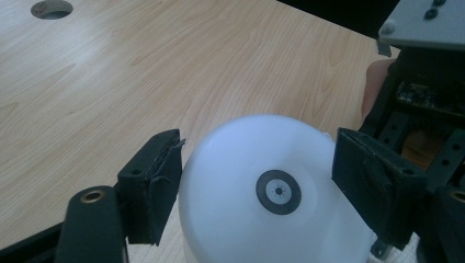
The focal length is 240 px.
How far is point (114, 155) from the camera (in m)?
0.22
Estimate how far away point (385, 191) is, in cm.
6.4
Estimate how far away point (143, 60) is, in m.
0.30
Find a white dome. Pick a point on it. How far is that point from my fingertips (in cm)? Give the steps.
Where the fingertips would meet: at (252, 147), depth ≈ 11.4 cm
White dome: at (263, 192), depth ≈ 9.8 cm
Ahead = object depth - fingertip depth = 9.8 - 11.4 = -1.6 cm
Right of the fingertips ≈ 0.3 cm
Down from the fingertips ≈ 1.8 cm
Distance = √(ahead² + right² + down²) = √((-1.6)² + 0.3² + 1.8²) = 2.4 cm
